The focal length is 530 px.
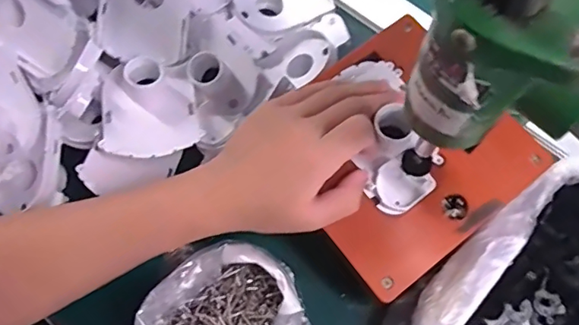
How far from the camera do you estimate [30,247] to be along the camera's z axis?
340 mm

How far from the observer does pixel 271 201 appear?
0.330 metres

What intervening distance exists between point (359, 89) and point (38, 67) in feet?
0.820

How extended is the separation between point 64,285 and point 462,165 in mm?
269

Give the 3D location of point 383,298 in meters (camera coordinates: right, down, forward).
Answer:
(0.059, 0.085, 0.330)

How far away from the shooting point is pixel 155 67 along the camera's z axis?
1.263 ft

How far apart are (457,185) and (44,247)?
10.50 inches

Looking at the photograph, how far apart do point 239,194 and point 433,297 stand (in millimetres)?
143

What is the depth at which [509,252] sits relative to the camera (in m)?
0.345

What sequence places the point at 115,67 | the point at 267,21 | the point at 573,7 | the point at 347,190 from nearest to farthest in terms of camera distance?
the point at 573,7 → the point at 347,190 → the point at 115,67 → the point at 267,21

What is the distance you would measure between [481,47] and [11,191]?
373 mm

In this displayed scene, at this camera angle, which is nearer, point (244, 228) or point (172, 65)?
point (244, 228)

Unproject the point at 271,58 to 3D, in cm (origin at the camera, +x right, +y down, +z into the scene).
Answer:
(-1.4, -8.5, 43.6)

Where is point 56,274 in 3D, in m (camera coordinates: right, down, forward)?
(-0.145, 0.070, 0.343)

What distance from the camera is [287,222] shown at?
336 millimetres

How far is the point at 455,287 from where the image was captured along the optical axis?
34.1 centimetres

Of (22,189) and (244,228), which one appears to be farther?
(22,189)

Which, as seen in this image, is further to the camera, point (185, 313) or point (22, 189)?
point (22, 189)

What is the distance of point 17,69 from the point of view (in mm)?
410

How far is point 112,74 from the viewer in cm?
40.0

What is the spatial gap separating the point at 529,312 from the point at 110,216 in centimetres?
30.3

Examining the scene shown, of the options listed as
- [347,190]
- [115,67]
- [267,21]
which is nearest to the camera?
[347,190]

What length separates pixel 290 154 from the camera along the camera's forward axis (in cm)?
32.6
